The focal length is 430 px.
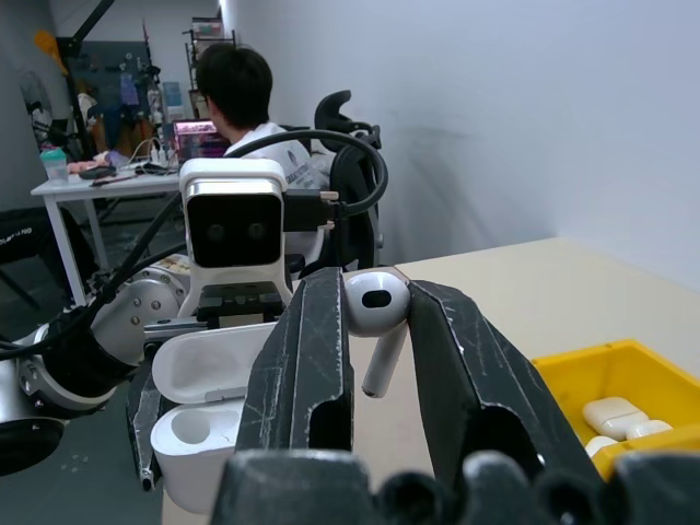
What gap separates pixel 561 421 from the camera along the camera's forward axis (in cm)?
6.1

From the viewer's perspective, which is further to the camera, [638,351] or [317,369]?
[638,351]

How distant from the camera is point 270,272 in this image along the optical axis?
0.677 ft

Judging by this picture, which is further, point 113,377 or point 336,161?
point 336,161

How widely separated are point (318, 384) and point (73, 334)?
259mm

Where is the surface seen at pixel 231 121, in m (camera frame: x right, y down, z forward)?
(-0.306, -0.375, 1.162)

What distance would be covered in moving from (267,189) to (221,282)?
0.052 m

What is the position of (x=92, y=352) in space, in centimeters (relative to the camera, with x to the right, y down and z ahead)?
(-16.0, 5.8, 27.1)

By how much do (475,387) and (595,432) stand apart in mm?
418

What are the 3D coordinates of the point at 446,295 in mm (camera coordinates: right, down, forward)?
(20, 7, 84)

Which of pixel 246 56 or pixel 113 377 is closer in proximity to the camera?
pixel 113 377

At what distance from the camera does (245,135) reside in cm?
118.3

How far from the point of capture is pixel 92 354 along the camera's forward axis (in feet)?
0.890

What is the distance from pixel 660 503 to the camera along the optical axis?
0.045 meters

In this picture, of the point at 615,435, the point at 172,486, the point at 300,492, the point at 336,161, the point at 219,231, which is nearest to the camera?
the point at 300,492

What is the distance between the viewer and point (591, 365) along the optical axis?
1.328ft

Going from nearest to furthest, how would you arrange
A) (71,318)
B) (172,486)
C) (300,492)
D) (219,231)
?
(300,492) → (172,486) → (219,231) → (71,318)

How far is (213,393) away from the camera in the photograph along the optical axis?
0.455 feet

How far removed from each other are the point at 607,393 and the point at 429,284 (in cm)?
42.1

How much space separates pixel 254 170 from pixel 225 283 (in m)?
0.056

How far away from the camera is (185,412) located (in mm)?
131

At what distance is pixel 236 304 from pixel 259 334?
40mm

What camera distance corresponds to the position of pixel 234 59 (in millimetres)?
1105
